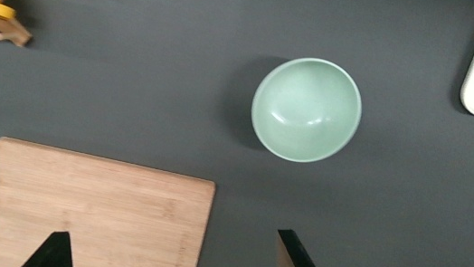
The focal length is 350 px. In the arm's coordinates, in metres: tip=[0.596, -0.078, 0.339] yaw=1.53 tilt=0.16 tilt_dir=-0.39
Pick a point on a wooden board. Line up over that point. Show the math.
Wooden board: at (100, 217)
Where the gripper would land: (203, 105)
Offset right in the image ≈ -0.161 m
Offset up in the image ≈ -0.175 m
Image right, in the arm's axes = (cos(yaw), sin(yaw)) = (cos(1.53), sin(1.53)) = (0.041, 0.999)
Image up, in the arm's axes = (-sin(yaw), cos(yaw)) = (-0.999, 0.041)
Move = offset right · image right + offset up · image up = -0.161 · (0.041, 0.999) + (-0.175) · (-0.999, 0.041) = (0.168, -0.168) m
Target = tip + move = (0.596, -0.078) + (0.168, -0.168) = (0.764, -0.246) m
Length of the move = √(0.168² + (-0.168)²) = 0.238 m
Already lined up (within 0.02 m)? 0.238 ≥ 0.02, so no
